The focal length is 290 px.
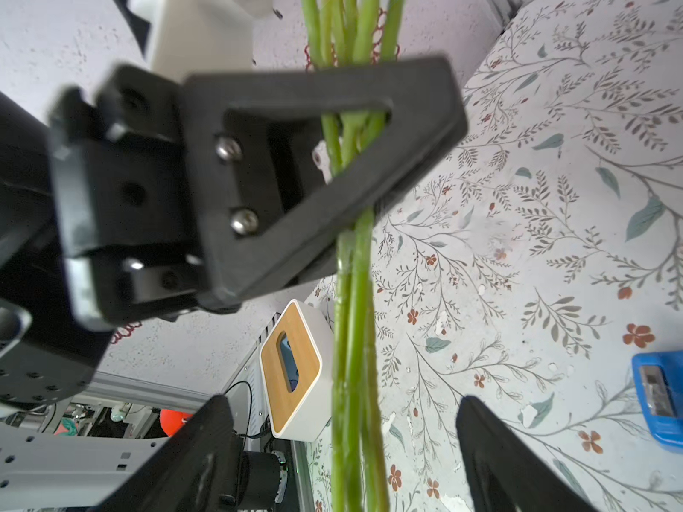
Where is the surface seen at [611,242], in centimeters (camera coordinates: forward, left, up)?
(24.2, -23.2, 1.0)

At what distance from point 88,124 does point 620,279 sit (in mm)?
333

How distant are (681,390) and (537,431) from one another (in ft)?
0.324

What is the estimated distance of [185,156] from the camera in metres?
0.081

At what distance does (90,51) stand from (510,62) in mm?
602

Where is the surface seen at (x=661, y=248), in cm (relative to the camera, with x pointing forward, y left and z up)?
(21.7, -24.6, 0.6)

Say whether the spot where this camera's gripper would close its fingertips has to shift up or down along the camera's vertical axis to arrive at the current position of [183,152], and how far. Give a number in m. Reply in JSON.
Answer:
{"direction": "up", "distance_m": 0.076}

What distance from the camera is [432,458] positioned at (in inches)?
11.28

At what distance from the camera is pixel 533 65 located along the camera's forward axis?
38.8 cm

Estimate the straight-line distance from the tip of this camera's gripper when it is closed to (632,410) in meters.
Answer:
0.229

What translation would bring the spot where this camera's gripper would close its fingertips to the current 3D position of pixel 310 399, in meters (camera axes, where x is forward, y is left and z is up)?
(0.287, 0.043, -0.128)

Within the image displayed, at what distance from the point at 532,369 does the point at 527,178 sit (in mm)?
197

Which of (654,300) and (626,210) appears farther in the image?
(626,210)

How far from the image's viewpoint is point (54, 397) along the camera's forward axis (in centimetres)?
17.0

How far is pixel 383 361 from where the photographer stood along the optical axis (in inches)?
15.06

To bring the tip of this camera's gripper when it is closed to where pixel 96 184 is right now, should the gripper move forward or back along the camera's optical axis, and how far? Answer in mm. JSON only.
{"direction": "back", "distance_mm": 25}

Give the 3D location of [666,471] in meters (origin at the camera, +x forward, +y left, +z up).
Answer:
(0.176, -0.201, -0.124)

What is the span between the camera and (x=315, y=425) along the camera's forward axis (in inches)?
16.07

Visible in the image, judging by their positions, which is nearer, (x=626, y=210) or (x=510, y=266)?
(x=626, y=210)

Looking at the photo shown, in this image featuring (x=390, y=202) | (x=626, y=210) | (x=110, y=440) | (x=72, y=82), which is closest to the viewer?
(x=390, y=202)

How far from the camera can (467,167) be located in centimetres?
40.8

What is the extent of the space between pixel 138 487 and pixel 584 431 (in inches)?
10.96

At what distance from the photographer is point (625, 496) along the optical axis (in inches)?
7.28

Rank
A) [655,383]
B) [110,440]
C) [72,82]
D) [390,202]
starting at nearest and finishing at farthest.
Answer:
[390,202]
[655,383]
[110,440]
[72,82]

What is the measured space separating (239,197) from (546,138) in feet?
1.262

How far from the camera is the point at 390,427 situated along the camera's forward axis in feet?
1.102

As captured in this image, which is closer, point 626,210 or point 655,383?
point 655,383
